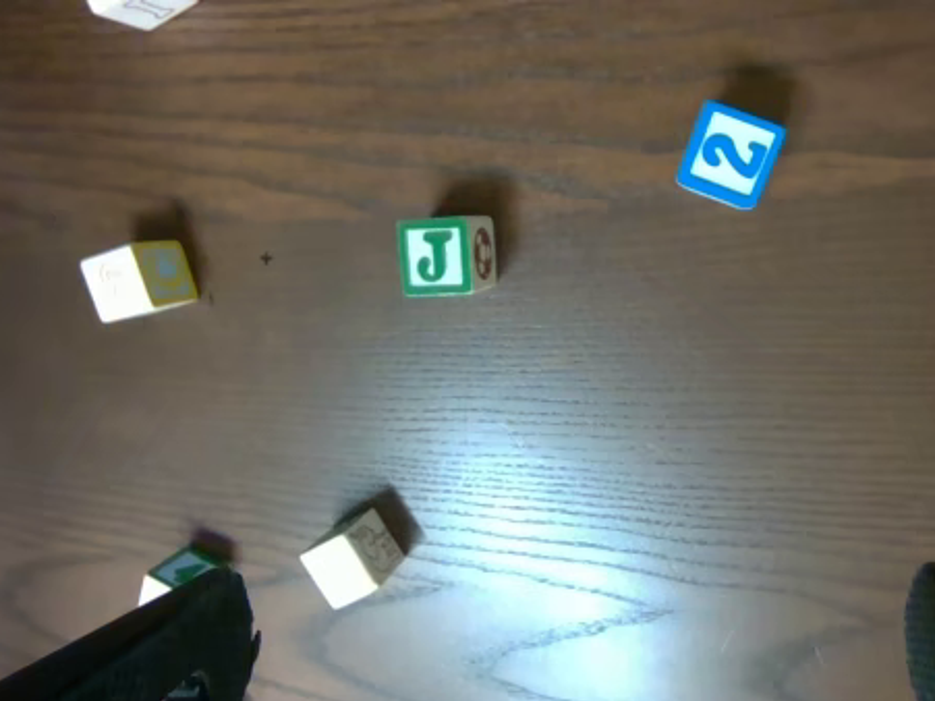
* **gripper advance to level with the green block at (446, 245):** 184 mm
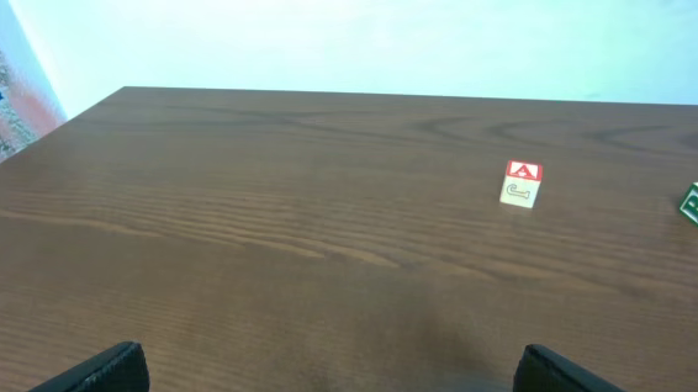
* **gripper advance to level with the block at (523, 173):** 274 mm
